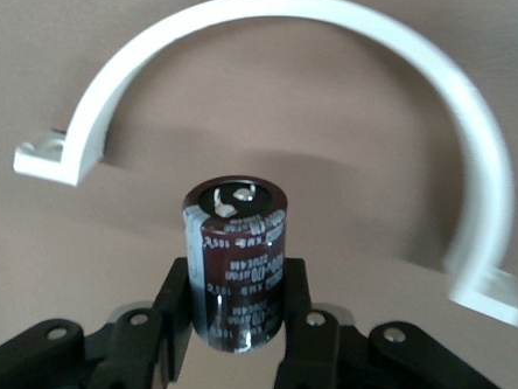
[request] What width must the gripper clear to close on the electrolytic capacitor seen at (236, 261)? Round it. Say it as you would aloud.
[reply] three centimetres
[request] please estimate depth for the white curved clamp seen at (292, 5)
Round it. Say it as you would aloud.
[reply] fourteen centimetres
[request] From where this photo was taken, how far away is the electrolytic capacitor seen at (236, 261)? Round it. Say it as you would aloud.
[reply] twelve centimetres
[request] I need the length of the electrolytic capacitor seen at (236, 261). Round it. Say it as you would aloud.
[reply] five centimetres
